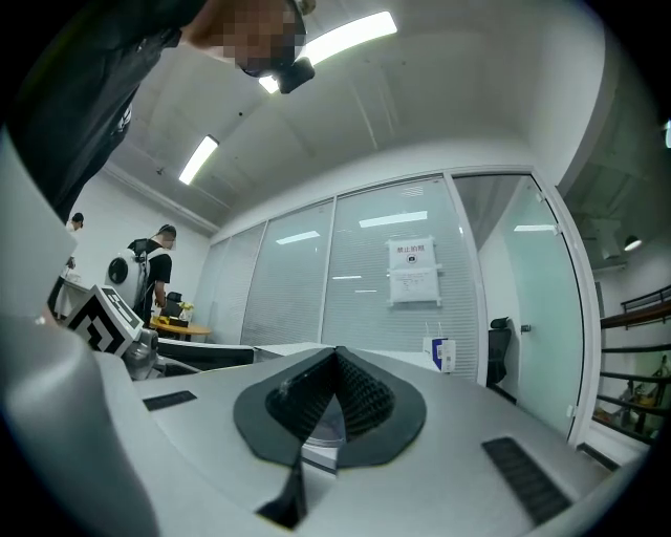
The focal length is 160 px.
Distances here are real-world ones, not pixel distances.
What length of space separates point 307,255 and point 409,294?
970mm

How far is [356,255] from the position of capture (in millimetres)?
1257

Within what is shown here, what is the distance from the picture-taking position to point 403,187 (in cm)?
127.2

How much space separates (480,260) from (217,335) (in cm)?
304.0

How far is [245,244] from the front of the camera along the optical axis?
220.9 cm

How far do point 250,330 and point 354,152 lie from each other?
2.50 meters

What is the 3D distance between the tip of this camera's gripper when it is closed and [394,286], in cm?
101.3

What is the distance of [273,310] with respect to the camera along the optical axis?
1492mm

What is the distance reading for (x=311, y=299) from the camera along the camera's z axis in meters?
1.32

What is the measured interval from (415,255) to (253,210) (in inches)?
104.65

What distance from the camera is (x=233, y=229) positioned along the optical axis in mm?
2676

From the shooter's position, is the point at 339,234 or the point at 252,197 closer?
the point at 339,234

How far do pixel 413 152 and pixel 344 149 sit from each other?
99.4 centimetres

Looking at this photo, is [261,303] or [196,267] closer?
[261,303]

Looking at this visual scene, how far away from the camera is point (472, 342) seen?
704 mm

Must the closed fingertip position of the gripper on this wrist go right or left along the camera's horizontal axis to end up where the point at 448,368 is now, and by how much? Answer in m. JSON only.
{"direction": "right", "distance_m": 0.538}

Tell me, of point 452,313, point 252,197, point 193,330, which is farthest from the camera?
point 252,197

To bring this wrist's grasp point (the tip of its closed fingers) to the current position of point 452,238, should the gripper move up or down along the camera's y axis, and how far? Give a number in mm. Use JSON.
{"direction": "up", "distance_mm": 269}

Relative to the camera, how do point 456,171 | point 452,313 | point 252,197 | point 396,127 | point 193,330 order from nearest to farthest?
1. point 452,313
2. point 456,171
3. point 193,330
4. point 396,127
5. point 252,197

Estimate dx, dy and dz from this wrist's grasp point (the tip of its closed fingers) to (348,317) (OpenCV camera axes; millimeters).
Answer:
(98, 292, 1013)

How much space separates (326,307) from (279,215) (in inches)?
57.33

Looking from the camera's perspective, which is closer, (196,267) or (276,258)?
(276,258)

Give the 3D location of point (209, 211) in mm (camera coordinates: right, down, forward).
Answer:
(-3085, -1420, 3129)

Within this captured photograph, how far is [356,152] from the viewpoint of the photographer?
1742 millimetres

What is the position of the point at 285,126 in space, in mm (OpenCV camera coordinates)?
(-733, -2091, 1789)

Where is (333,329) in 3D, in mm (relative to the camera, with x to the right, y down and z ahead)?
(-15, 450, 1141)

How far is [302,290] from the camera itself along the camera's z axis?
140.0cm
